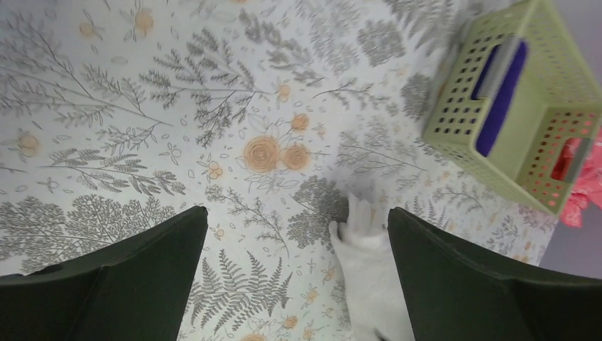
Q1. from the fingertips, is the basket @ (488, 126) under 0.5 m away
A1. yes

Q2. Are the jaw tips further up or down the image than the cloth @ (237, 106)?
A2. down

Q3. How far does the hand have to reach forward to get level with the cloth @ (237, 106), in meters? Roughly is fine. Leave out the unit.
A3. 0.16

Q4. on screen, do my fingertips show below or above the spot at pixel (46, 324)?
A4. above

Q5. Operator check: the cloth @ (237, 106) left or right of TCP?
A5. left

